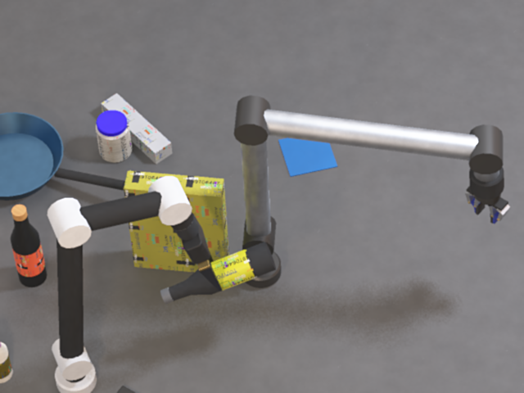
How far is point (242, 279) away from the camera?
374.6 centimetres

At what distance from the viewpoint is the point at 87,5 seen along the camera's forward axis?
4.505m

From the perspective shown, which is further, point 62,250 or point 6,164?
point 6,164

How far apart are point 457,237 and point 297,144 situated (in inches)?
16.90

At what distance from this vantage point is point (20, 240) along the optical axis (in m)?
3.885

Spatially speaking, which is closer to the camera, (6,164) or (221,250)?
(221,250)

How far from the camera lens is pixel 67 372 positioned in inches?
147.97

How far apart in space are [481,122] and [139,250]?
0.847 m

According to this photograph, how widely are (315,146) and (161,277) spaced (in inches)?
18.94

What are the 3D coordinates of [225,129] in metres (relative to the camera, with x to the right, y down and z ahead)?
(-0.082, -0.150, 4.257)

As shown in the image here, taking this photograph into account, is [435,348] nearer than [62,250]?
No

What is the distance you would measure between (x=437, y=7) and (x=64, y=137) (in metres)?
0.940

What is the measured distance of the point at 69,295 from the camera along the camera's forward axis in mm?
3589

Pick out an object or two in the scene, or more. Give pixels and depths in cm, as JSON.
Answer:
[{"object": "bottle", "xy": [27, 250], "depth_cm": 390.0}, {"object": "jar", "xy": [113, 136], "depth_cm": 413.3}]

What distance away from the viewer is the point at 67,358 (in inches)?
147.51

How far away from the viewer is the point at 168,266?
13.164 ft

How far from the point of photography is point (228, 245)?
13.106 feet

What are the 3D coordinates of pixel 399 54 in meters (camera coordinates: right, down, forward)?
(0.320, -0.329, 4.381)
